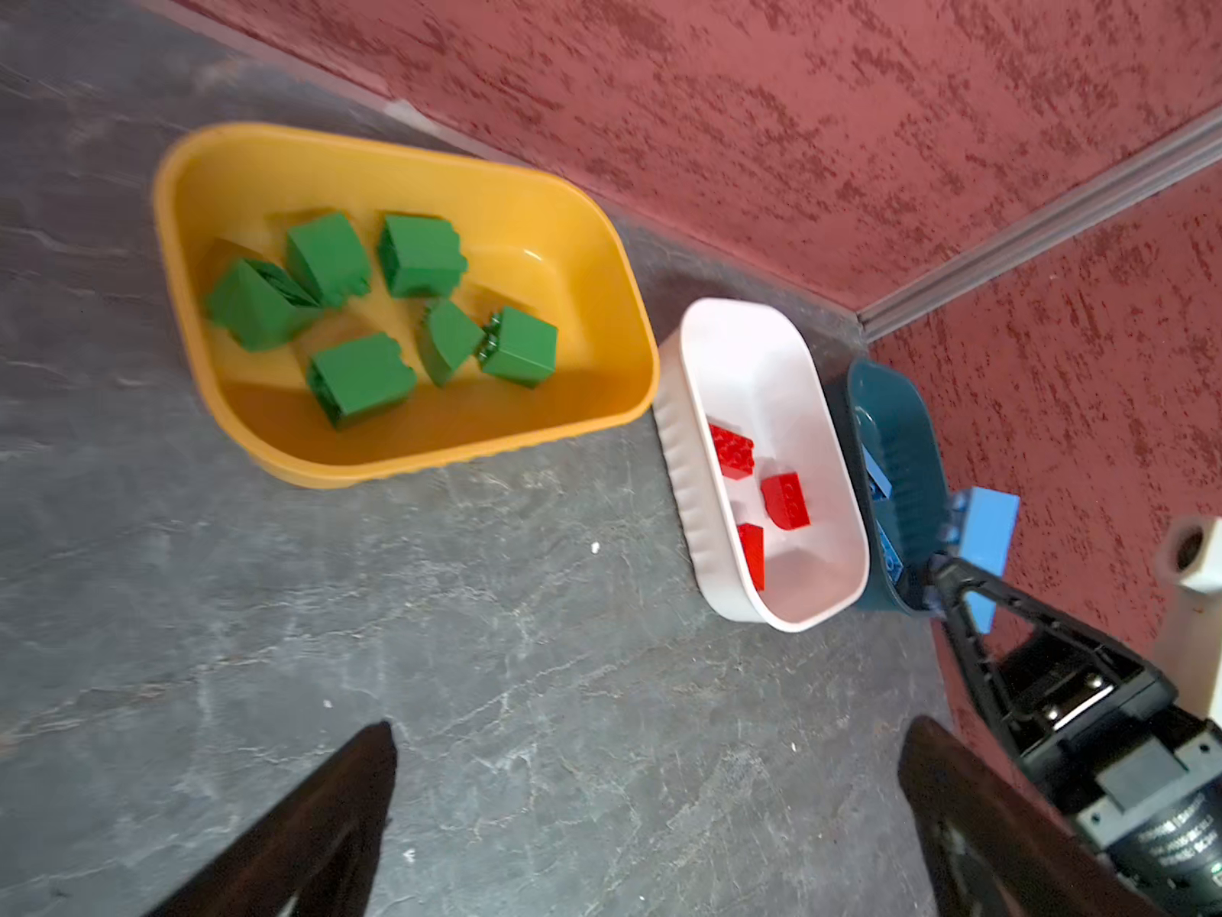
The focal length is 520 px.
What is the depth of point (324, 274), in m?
0.275
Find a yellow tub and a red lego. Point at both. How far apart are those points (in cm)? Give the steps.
Yellow tub: pixel (244, 179), depth ≈ 24.9 cm
Red lego: pixel (778, 488), depth ≈ 45.8 cm
Difference across the image ≈ 34.6 cm
Depth difference = 45.8 - 24.9 = 20.9 cm
Straight-line distance = √(difference across the image² + depth difference²) = √(34.6² + 20.9²) = 40.4 cm
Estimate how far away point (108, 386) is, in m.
0.233
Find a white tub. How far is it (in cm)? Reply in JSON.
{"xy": [738, 374], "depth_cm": 49.9}
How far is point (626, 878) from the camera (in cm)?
31.3
